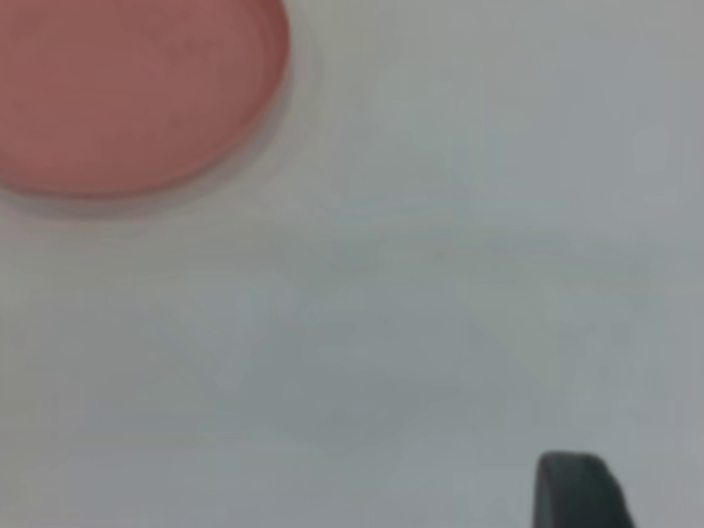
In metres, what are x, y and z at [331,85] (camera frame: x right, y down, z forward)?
(-0.011, -0.098, 0.554)

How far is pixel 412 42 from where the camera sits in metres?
0.575

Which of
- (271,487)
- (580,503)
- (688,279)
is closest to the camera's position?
(580,503)

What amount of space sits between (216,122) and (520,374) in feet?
0.671

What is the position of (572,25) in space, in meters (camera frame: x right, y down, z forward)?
(0.127, -0.138, 0.590)

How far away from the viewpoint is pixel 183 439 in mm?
443

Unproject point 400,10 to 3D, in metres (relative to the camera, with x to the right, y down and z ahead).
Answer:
(0.028, -0.146, 0.587)

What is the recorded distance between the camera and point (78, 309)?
0.473 meters

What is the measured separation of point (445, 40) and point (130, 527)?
0.320m

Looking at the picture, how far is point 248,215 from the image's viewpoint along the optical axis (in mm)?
507

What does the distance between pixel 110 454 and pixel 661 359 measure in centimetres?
25.7

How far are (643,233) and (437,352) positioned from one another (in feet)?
0.426

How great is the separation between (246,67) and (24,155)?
12.7 cm

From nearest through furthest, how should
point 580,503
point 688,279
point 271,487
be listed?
point 580,503, point 271,487, point 688,279

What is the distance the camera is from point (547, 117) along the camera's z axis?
1.816 feet

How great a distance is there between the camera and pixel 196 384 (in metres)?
0.456

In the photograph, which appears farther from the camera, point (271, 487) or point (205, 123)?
point (205, 123)

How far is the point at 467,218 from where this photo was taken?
0.515 meters

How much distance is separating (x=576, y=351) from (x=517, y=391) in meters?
0.037

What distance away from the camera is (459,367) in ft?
1.543

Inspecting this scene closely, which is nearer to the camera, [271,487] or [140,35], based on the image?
[271,487]

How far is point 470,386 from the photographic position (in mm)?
466
